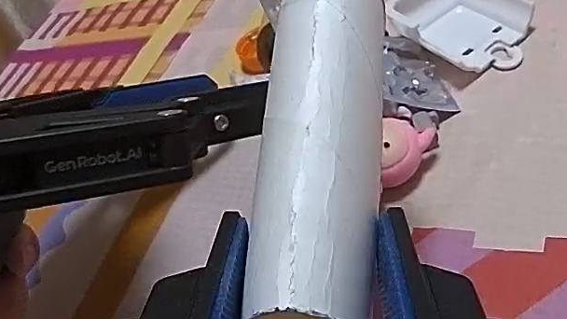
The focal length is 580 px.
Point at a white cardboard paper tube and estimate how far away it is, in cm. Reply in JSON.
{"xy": [318, 138], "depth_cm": 11.9}
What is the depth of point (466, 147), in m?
0.197
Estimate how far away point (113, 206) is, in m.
0.246
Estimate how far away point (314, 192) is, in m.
0.110
